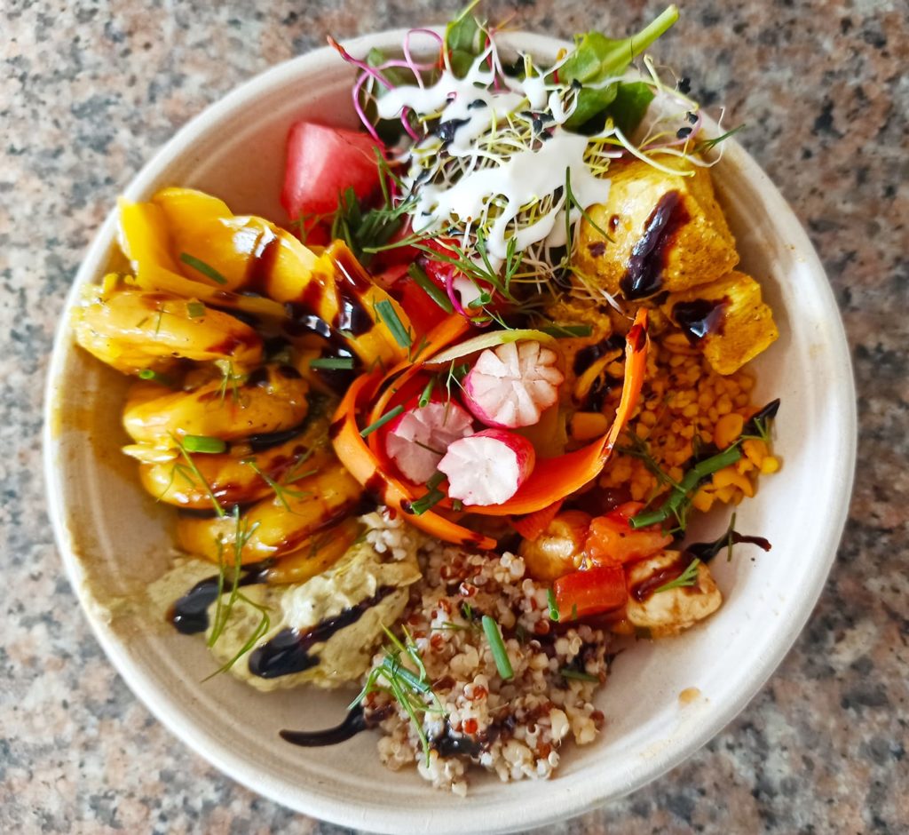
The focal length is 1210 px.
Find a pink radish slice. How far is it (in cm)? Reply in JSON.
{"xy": [513, 385], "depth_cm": 27.6}
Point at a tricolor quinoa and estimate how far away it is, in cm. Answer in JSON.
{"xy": [474, 675], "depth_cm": 27.1}
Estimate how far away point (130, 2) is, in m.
0.323
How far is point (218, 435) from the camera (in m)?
0.273
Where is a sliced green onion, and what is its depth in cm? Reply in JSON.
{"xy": [686, 488], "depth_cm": 28.1}
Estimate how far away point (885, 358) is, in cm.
31.0
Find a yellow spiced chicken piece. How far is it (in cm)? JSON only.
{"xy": [655, 233], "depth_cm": 26.3}
